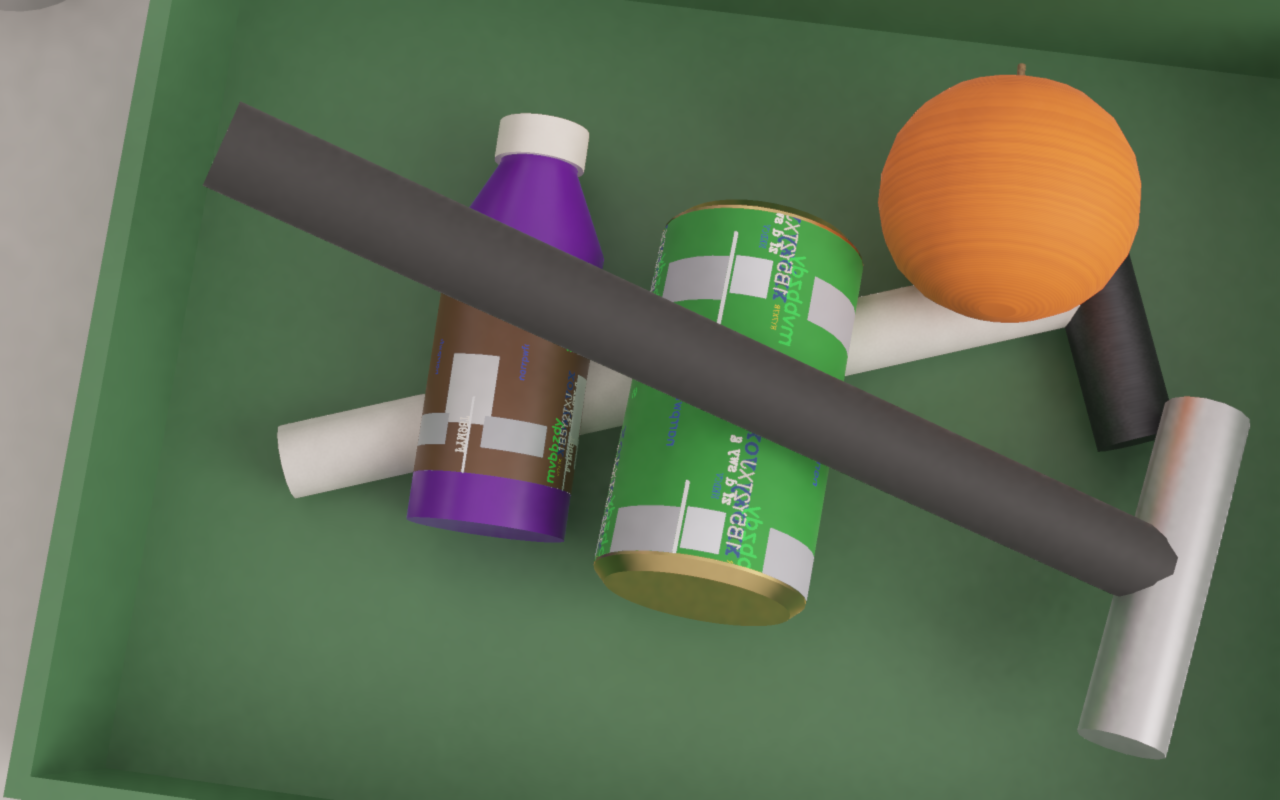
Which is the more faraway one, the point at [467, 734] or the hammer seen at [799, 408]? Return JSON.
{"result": "point at [467, 734]"}
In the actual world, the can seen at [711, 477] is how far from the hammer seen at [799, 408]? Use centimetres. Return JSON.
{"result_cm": 3.6}
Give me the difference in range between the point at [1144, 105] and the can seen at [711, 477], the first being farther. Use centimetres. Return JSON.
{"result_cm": 9.8}
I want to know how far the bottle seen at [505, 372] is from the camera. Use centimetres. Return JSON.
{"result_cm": 58.2}
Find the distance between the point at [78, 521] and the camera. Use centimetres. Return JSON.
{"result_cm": 55.8}
